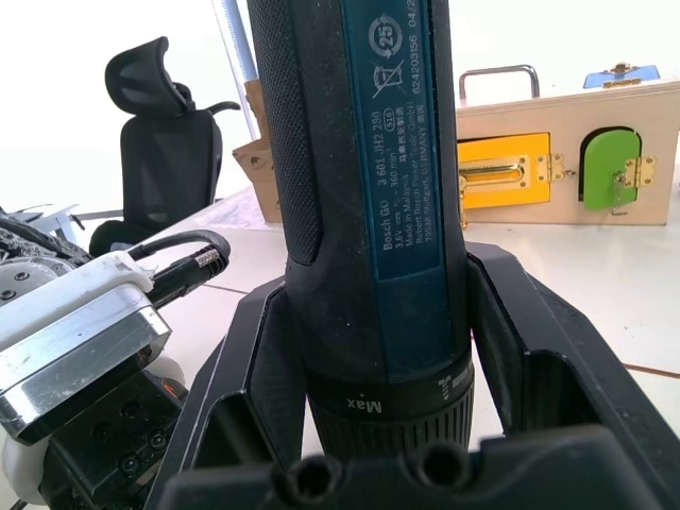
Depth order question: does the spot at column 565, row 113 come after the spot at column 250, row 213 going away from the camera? No.
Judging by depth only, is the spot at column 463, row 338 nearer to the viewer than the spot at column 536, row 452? No.
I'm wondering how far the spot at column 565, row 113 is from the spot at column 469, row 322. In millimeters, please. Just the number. 357
